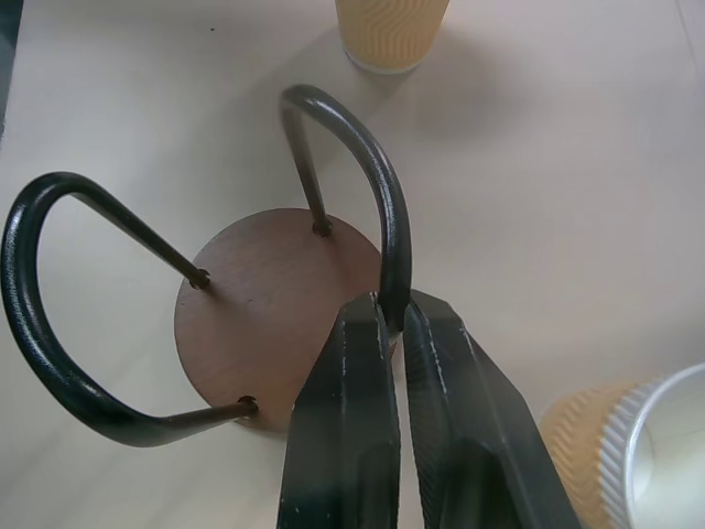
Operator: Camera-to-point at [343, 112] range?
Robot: 88 mm
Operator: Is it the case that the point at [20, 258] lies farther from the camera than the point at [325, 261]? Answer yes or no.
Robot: No
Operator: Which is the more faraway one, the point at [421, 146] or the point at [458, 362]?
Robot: The point at [421, 146]
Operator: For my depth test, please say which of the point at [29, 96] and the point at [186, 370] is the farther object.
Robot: The point at [29, 96]
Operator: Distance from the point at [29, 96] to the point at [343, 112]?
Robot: 242 mm
